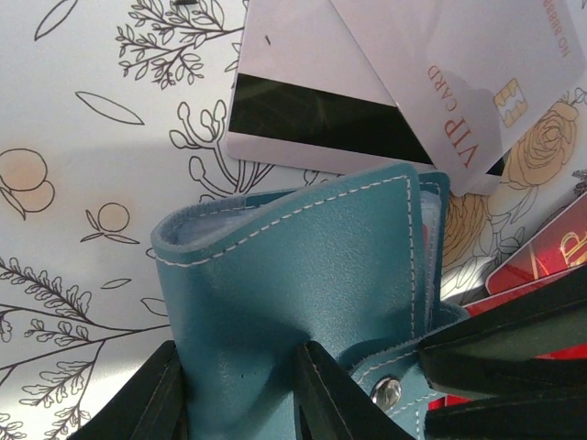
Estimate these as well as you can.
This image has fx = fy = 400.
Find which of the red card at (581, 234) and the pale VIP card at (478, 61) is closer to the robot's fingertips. The pale VIP card.
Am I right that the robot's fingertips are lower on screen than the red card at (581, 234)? Yes.
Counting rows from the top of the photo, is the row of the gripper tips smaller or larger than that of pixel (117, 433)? Smaller.
